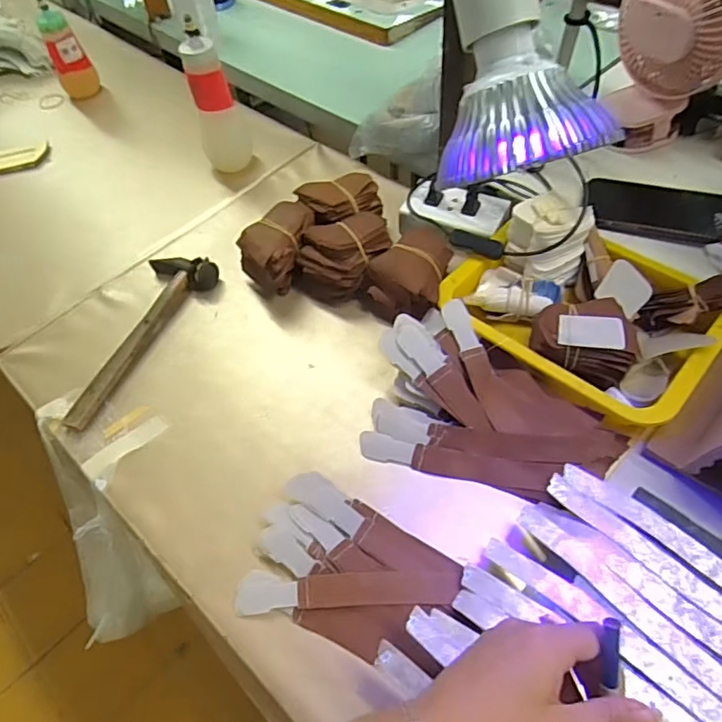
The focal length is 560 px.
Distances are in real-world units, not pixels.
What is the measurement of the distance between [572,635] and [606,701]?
0.113 ft

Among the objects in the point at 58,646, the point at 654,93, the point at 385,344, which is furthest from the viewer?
the point at 58,646

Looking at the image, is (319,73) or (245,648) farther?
(319,73)

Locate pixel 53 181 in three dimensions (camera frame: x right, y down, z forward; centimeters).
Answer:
(-47.5, -27.8, 86.2)

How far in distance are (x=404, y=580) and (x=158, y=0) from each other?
1.129 metres

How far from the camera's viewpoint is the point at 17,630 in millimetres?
1218

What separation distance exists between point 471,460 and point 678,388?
198 mm

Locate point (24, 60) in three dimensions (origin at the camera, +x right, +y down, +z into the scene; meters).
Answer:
(-0.634, -0.566, 1.051)

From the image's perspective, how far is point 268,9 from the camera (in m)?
1.101

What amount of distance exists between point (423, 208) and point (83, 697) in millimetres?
1098

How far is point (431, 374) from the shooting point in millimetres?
527

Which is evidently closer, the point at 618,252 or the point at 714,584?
the point at 714,584

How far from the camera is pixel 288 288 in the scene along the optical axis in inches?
25.84

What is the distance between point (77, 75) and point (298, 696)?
3.341 feet

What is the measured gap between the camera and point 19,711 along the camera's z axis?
1079mm

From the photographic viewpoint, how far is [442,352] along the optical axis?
21.00 inches

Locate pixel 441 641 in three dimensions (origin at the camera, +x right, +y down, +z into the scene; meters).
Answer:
(0.058, 0.201, 0.399)

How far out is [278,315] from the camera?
0.649 meters

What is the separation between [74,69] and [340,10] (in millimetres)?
476

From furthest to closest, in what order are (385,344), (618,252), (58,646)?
(58,646) > (618,252) > (385,344)

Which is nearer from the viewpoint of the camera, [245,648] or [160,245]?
[245,648]

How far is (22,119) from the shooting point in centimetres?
96.6

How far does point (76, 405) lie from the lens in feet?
1.902
